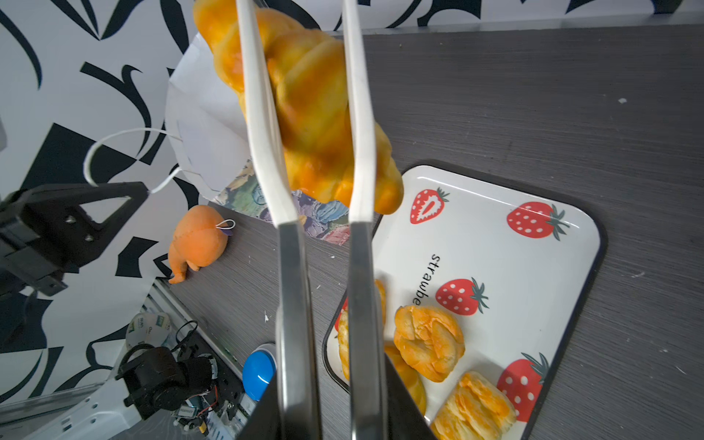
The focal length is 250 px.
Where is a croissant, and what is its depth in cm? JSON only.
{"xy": [429, 338], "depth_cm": 31.6}
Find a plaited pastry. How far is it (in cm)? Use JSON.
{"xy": [475, 414], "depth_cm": 27.2}
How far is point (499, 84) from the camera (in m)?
0.397
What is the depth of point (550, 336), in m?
0.291
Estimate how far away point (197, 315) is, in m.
0.576
